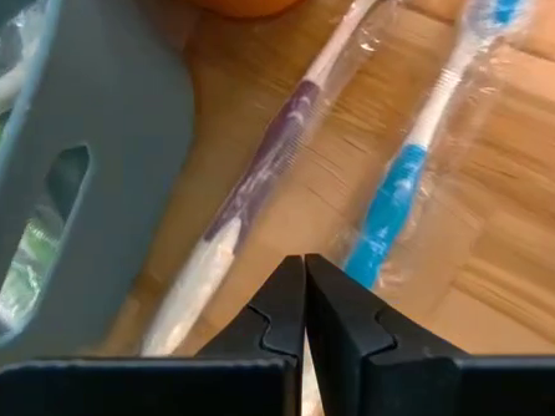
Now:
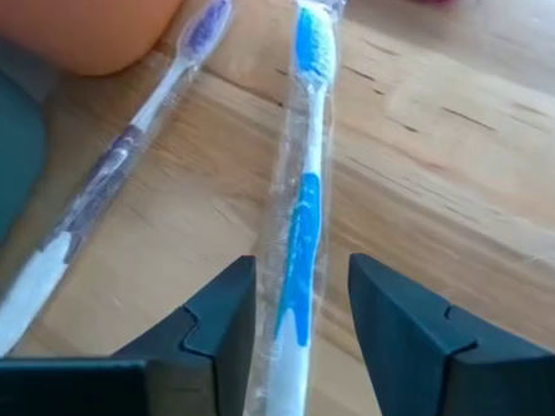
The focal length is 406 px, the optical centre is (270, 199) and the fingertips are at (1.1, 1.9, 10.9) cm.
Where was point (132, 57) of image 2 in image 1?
out of view
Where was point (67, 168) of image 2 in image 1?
[219, 137]
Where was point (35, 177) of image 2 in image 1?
[186, 151]
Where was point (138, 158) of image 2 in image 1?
[318, 124]
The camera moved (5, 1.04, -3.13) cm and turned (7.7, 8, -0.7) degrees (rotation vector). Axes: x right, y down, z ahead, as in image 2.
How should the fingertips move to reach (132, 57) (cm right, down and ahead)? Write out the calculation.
Match in image 1: out of view, so can't triangulate
Depth ≈ 16.4 cm
Right of the camera = (x − centre x) × depth / focal length = (132 − 270) × 16.4 / 406 = -5.6 cm
Down from the camera = (y − centre y) × depth / focal length = (57 − 199) × 16.4 / 406 = -5.7 cm
Offset = (right, down, depth) − fingertips = (-5.6, -5.7, 16.4) − (1.1, 1.9, 10.9) = (-6.7, -7.6, 5.5) cm
Between the fingers? no
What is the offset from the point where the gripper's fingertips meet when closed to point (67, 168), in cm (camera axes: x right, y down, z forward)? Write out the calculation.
Match in image 1: (219, 137)
Lens distortion: small
Corrected for the turn = (219, 137) rotated by (-7.7, -8, 0.7) degrees = (161, 190)
Disparity in x = 161 − 67 = 94 px
Pixels from centre = 161 − 270 = -109 px
Depth = (focal length × move right − pixels from centre × move ahead) / disparity = (406 × 5 − (-109) × (-3.13)) / 94 = (2030 − 341.17) / 94 = 1688.83 / 94 = 18.0 cm
Right of the camera = (x − centre x) × depth / focal length = (67 − 270) × 18.0 / 406 = -9.0 cm
Down from the camera = (y − centre y) × depth / focal length = (168 − 199) × 18.0 / 406 = -1.4 cm
Offset = (right, down, depth) − fingertips = (-9.0, -1.4, 18.0) − (1.1, 1.9, 10.9) = (-10.1, -3.3, 7.1) cm
Between the fingers? no
